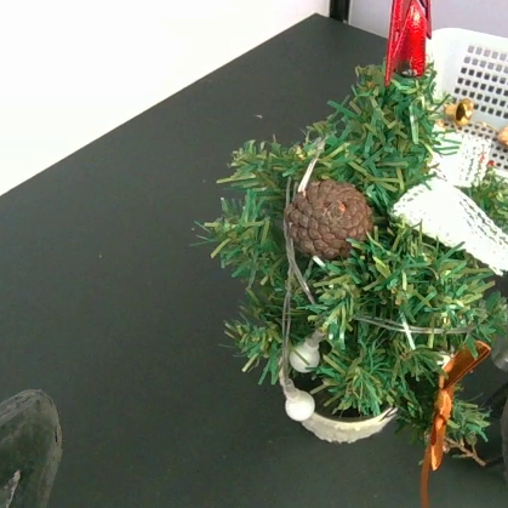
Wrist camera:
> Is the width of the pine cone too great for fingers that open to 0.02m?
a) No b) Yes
b) Yes
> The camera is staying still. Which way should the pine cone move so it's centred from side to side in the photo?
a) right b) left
b) left
